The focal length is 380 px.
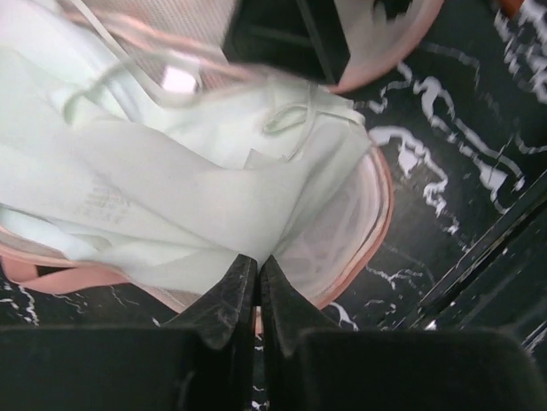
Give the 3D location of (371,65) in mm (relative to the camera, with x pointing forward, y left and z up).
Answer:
(266, -68, 96)

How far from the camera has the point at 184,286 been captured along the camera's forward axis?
231mm

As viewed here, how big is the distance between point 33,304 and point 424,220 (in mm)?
303

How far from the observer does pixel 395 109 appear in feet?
0.901

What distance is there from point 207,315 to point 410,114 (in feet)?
0.787

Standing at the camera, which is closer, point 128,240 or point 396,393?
point 396,393

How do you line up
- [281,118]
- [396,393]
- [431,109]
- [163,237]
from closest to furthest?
[396,393] → [163,237] → [281,118] → [431,109]

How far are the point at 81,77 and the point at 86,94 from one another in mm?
11

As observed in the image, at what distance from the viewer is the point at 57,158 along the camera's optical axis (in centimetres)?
24.0

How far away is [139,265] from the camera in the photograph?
0.782 feet

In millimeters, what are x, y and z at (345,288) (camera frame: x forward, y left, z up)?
(260, -49, -56)

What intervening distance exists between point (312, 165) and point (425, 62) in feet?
0.411

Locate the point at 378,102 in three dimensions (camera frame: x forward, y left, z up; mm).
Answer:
(274, -74, 73)

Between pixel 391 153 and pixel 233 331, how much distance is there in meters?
0.234

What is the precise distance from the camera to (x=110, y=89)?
0.796 feet

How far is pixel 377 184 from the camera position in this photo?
0.822 feet

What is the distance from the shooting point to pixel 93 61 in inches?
9.45

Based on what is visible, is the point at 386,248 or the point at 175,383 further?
the point at 386,248

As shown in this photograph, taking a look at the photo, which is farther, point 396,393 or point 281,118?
point 281,118

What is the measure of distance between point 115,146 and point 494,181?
0.259m

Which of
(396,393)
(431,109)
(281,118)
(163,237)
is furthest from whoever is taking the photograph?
(431,109)

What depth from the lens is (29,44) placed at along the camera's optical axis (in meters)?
0.241

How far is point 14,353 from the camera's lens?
3.1 cm
